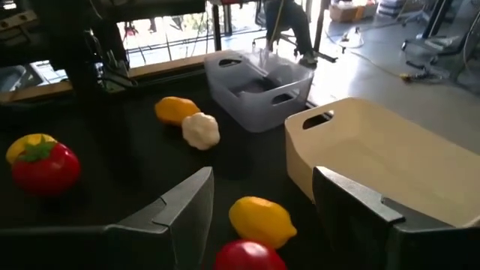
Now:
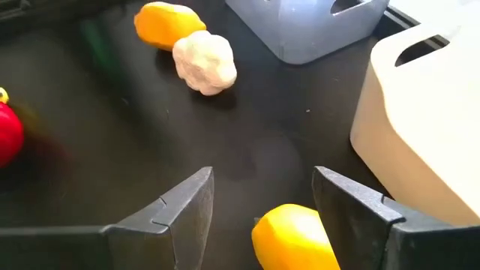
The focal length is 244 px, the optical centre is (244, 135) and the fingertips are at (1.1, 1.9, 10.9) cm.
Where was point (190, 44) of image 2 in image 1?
[192, 119]
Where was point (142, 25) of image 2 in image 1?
[160, 110]
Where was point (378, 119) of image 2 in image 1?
[295, 158]
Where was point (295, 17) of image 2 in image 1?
[252, 106]
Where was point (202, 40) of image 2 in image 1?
[200, 117]
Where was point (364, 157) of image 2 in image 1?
[296, 182]
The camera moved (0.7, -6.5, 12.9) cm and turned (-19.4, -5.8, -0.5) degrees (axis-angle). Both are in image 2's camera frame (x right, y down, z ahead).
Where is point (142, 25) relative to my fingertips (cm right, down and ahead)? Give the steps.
In image 1: (160, 110)
Lens distortion: small
Without the rotation = (160, 110) rotated by (19.4, 5.8, 0.5) degrees = (181, 21)
Parallax in x = 181 − 142 = 39 px
Pixels from centre = 181 − 244 = -63 px
Depth = (focal length × move right − pixels from centre × move ahead) / parallax = (244 × 0.7 − (-63) × 12.9) / 39 = (170.8 − (-812.7)) / 39 = 983.5 / 39 = 25.2 cm
Right of the camera ≈ -10.6 cm
Down from the camera ≈ -11.5 cm
Offset = (right, down, depth) − fingertips = (-10.6, -11.5, 25.2) − (1.1, 1.9, 10.9) = (-11.7, -13.4, 14.3) cm
Between the fingers? no
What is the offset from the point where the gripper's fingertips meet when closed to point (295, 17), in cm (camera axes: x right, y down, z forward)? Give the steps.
In image 1: (252, 106)
Lens distortion: small
Without the rotation = (252, 106) rotated by (19.4, 5.8, 0.5) degrees = (280, 14)
Parallax in x = 280 − 295 = -15 px
Pixels from centre = 280 − 244 = 36 px
Depth = (focal length × move right − pixels from centre × move ahead) / parallax = (244 × 0.7 − 36 × 12.9) / (-15) = (170.8 − 464.4) / (-15) = -293.6 / (-15) = 19.6 cm
Right of the camera = (x − centre x) × depth / focal length = (295 − 244) × 19.6 / 244 = 4.1 cm
Down from the camera = (y − centre y) × depth / focal length = (17 − 135) × 19.6 / 244 = -9.5 cm
Offset = (right, down, depth) − fingertips = (4.1, -9.5, 19.6) − (1.1, 1.9, 10.9) = (3.0, -11.4, 8.7) cm
Between the fingers? no
